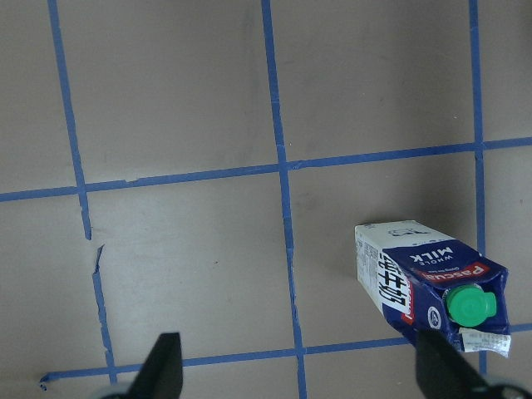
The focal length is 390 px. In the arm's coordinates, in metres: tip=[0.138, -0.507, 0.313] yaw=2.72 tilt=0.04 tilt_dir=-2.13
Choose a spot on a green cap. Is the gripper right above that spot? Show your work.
Green cap: pixel (470, 305)
Where the gripper would land: (277, 227)
Gap right in the image ≈ 0.140 m
Gap up in the image ≈ -0.035 m
Image right, in the arm's axes = (cos(yaw), sin(yaw)) = (cos(2.72), sin(2.72)) = (-0.912, 0.409)
Image up, in the arm's axes = (-sin(yaw), cos(yaw)) = (-0.409, -0.912)
Move = gap right · image right + gap up · image up = 0.140 · (-0.912, 0.409) + (-0.035) · (-0.409, -0.912) = (-0.113, 0.089) m
New position = tip + move = (0.138, -0.507) + (-0.113, 0.089) = (0.025, -0.418) m
Distance to move = √((-0.113)² + 0.089²) = 0.144 m
Lined up (within 0.02 m)? 0.144 ≥ 0.02, so no
